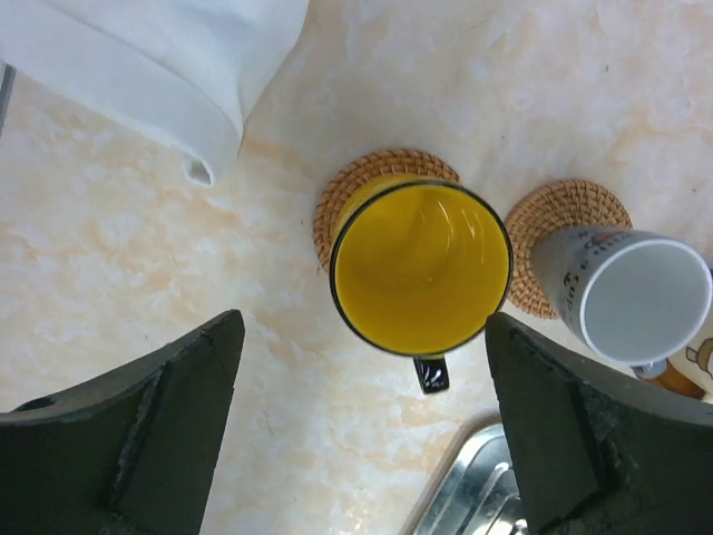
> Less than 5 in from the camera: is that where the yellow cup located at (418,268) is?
no
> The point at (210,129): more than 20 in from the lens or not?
no
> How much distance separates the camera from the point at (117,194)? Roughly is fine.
11 in
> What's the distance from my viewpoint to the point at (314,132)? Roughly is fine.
11 in
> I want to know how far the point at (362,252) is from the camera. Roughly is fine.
11 in
